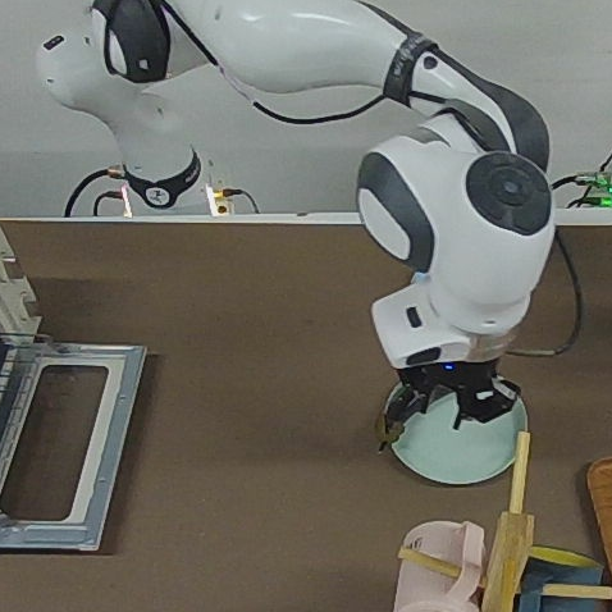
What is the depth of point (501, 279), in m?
0.600
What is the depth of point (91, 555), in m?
0.910
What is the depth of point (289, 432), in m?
1.020
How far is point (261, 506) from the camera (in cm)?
96.0
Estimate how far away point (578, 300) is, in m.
1.164
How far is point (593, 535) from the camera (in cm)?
94.0
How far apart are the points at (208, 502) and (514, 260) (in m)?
0.553
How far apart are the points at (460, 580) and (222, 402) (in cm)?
49.0
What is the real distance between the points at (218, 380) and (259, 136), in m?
0.974
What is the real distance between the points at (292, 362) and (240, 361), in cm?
7.2
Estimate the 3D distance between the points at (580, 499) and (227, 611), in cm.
43.8
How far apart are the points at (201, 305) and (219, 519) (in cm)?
34.3
